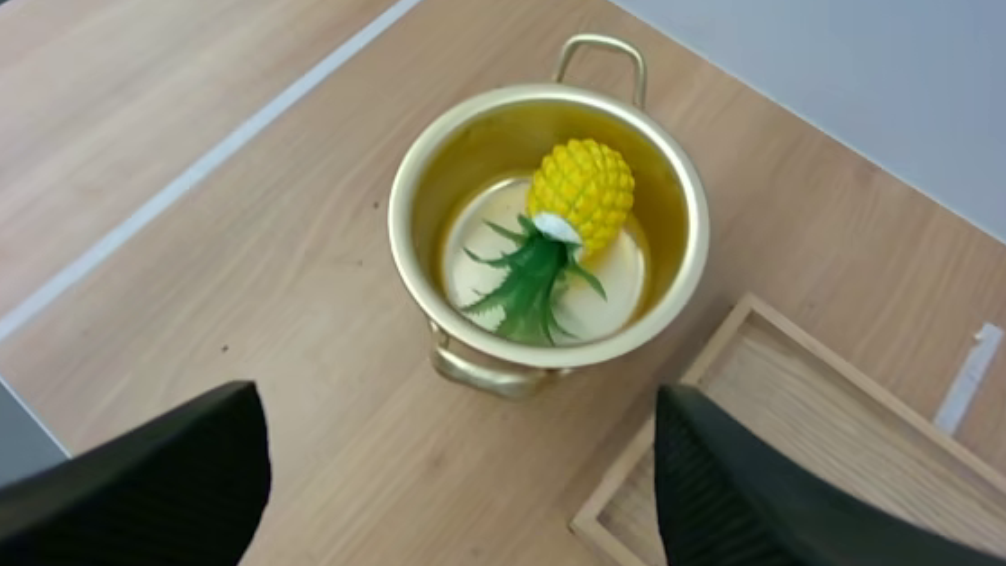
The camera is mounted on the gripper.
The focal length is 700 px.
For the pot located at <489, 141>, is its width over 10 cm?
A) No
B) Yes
B
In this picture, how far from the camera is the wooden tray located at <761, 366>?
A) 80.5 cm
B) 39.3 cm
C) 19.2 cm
B
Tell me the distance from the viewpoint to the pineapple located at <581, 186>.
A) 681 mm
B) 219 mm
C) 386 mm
C
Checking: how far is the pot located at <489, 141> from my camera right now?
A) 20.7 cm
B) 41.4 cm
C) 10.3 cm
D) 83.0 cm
B
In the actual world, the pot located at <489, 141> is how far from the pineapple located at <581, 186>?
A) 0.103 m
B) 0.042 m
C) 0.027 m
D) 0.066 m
D
